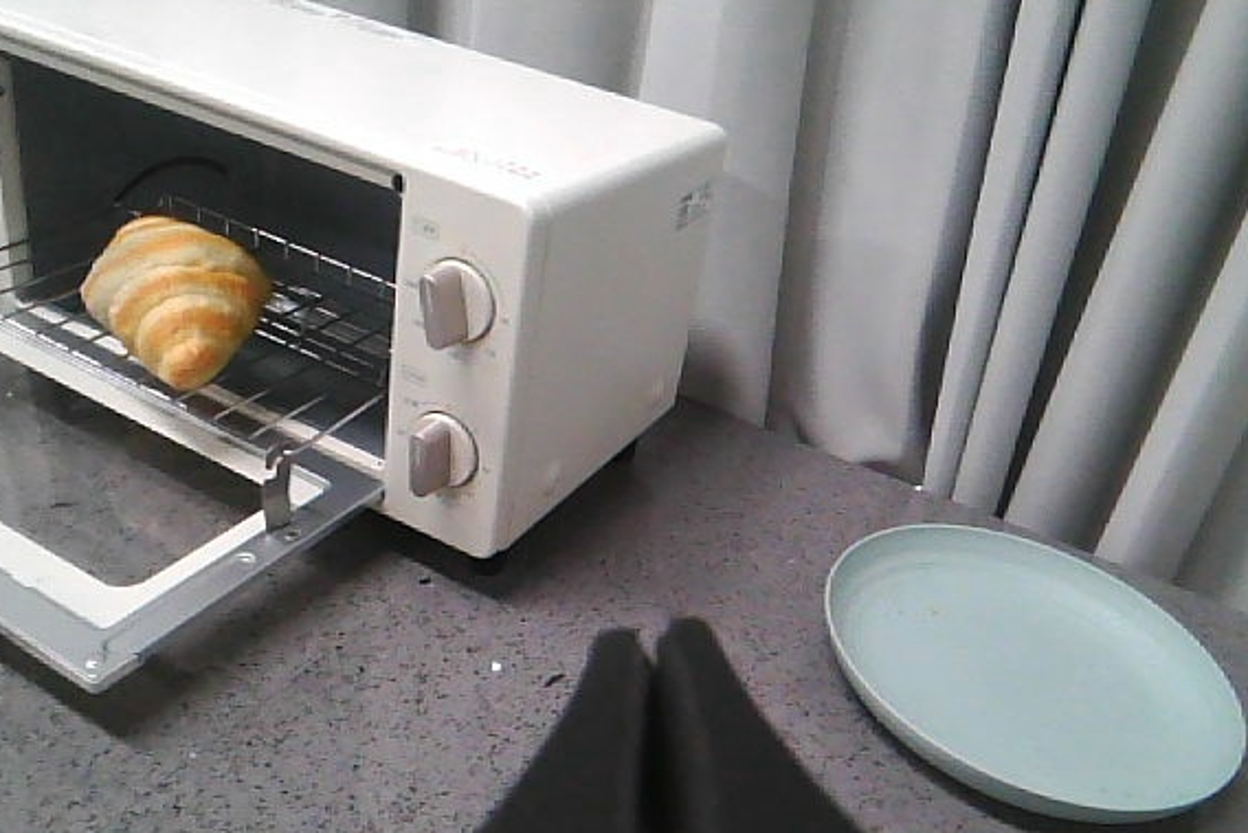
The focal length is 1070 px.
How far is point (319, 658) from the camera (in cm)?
47.5
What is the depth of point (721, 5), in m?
0.638
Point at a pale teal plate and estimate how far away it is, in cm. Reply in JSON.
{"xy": [1020, 667], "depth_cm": 54.8}
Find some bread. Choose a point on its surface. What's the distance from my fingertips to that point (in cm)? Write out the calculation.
Where the fingertips would meet: pixel (667, 704), depth ≈ 11.7 cm
Bread: pixel (181, 293), depth ≈ 50.8 cm
Ahead = object depth − fingertip depth = 50.8 − 11.7 = 39.1 cm
Right of the fingertips ≈ -22.6 cm
Down from the fingertips ≈ -8.8 cm
Distance = √(ahead² + right² + down²) = √(39.1² + (-22.6)² + (-8.8)²) = 46.0 cm
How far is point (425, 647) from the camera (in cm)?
49.2
